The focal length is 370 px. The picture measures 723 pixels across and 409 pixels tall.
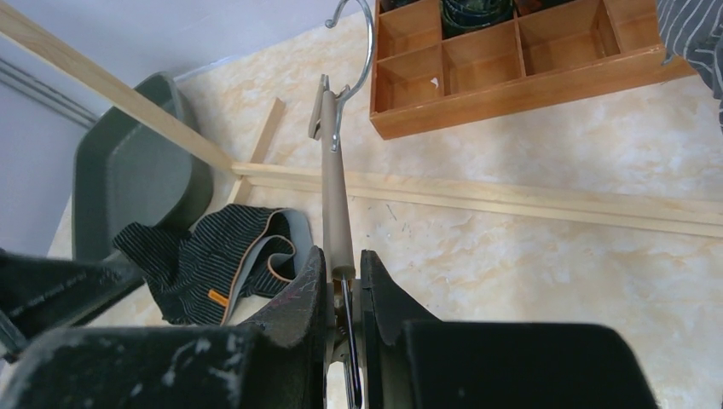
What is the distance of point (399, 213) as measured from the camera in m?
0.427

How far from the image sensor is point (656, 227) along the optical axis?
0.312 metres

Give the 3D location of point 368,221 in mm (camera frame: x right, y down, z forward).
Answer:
(8, 17, 440)

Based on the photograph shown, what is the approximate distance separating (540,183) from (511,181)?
0.095 ft

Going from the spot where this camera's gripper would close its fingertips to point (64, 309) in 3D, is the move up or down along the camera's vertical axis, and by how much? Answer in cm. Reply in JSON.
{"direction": "down", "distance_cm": 5.3}

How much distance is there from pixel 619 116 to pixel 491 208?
155 millimetres

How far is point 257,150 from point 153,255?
0.676 ft

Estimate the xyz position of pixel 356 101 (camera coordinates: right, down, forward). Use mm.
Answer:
(-7, -150, 525)

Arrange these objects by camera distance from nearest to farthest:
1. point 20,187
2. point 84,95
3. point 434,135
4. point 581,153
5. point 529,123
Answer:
point 581,153, point 529,123, point 434,135, point 20,187, point 84,95

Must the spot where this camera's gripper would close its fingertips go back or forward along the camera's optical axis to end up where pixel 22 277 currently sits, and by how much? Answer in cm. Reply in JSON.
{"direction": "forward", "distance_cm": 10.2}

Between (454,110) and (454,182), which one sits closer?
(454,182)

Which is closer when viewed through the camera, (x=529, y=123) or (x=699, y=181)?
(x=699, y=181)

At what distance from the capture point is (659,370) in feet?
0.914

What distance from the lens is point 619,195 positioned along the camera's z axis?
30.3 centimetres

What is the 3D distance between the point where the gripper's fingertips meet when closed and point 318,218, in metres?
0.330

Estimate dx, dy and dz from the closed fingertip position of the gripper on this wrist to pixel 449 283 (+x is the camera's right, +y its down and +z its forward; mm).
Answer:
(93, 57, 223)

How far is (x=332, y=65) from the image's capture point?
57.8 centimetres

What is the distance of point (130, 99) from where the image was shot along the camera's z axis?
0.388 m

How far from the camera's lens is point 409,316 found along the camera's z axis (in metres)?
0.081

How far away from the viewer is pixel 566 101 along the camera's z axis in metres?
0.392

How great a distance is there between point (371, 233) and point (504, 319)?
0.554 feet

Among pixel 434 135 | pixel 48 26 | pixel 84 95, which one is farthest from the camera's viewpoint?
pixel 84 95

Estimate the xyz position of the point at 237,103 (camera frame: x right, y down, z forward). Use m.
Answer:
(-0.219, -0.182, 0.647)

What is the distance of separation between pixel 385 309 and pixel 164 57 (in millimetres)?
812

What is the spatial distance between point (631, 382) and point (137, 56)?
0.885m

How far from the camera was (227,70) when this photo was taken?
704 millimetres

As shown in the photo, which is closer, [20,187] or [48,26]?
[48,26]
